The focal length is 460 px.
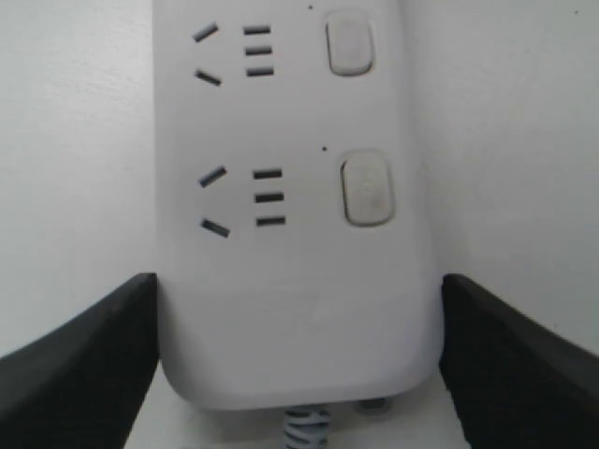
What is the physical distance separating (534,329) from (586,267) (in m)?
0.07

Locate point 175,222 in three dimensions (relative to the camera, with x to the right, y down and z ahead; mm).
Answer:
(-29, 4, 110)

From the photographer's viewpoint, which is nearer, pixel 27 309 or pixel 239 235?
pixel 239 235

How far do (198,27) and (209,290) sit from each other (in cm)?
6.6

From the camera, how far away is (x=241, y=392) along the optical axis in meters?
0.10

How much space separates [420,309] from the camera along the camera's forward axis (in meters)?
0.11

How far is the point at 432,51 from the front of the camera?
15.6 centimetres

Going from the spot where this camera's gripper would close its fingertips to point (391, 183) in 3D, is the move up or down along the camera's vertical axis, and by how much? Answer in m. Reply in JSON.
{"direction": "up", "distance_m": 0.037}

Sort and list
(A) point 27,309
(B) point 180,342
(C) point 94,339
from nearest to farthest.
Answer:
(C) point 94,339 < (B) point 180,342 < (A) point 27,309

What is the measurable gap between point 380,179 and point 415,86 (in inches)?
2.22

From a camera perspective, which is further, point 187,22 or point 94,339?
point 187,22

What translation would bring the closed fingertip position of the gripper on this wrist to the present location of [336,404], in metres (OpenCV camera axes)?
(0.009, 0.026, 0.014)

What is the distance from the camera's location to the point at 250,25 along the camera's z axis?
0.12 m

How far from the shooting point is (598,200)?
0.14m

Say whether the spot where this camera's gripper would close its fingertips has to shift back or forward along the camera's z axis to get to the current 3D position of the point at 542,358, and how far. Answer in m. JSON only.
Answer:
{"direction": "back", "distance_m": 0.042}

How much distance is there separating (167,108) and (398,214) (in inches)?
2.47

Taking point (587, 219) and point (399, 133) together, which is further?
point (587, 219)

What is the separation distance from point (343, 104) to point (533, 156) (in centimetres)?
7.2

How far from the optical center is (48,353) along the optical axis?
78 mm

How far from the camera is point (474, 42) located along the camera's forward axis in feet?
0.51

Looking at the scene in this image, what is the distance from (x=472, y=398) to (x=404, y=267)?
0.03 metres

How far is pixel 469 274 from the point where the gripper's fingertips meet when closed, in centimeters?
5.6

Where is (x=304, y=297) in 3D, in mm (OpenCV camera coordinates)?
(2, 22, 106)

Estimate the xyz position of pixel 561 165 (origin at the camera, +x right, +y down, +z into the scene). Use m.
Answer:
(0.083, -0.012, 0.147)

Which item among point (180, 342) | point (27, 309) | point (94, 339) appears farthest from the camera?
point (27, 309)

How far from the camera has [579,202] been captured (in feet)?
0.47

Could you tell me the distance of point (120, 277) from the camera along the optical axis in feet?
0.47
